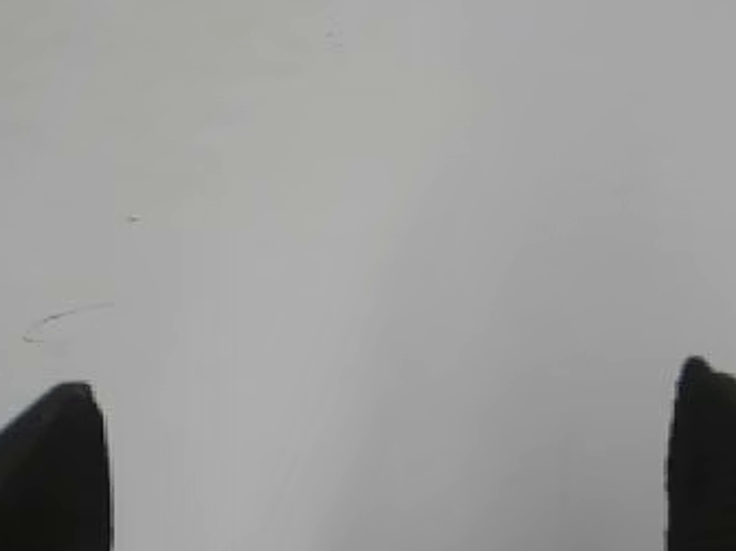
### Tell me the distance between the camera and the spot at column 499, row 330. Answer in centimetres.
37.4cm

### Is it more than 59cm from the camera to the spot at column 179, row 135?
no

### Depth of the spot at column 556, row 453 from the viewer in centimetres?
35.0cm

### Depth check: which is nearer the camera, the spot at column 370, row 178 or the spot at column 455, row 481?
the spot at column 455, row 481

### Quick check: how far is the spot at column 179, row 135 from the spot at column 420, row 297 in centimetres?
11.7cm

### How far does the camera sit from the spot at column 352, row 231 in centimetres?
39.5cm

